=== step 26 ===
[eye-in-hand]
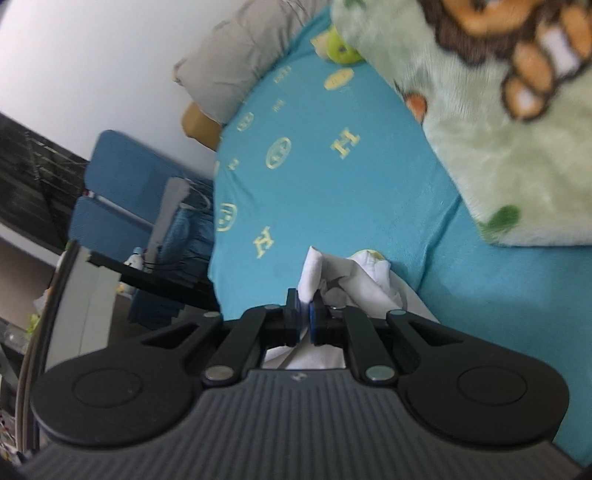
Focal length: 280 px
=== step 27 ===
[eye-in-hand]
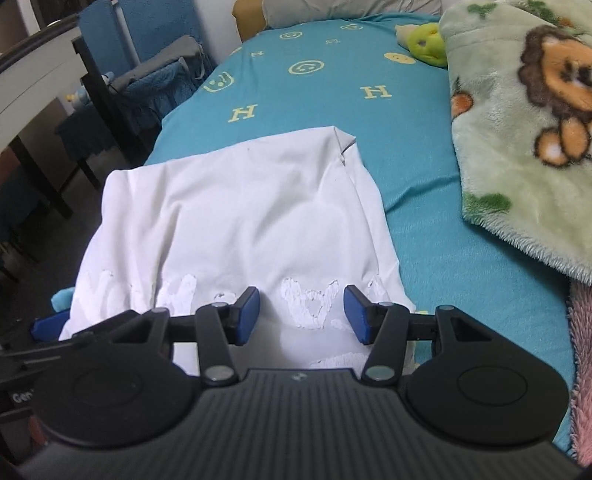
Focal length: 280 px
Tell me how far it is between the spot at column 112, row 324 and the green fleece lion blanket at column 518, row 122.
Straight line: 32.5 centimeters.
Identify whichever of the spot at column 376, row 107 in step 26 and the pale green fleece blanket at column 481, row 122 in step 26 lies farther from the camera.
the spot at column 376, row 107 in step 26
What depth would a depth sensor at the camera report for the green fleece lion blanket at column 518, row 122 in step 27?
About 18.6 centimeters from the camera.
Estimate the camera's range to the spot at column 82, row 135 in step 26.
Estimated at 100.0 centimeters.
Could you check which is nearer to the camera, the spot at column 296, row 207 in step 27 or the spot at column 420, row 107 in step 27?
The spot at column 296, row 207 in step 27 is in front.
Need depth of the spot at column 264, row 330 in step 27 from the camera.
Depth: 14.1 centimeters.
